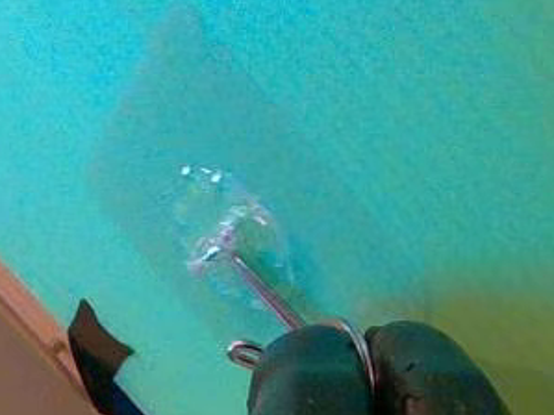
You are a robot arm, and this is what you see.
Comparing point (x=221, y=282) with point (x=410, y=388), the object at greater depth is point (x=221, y=282).
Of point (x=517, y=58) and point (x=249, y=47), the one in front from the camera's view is point (x=517, y=58).
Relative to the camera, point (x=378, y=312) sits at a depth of 4.4 inches.
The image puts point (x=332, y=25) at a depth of 3.7 inches.
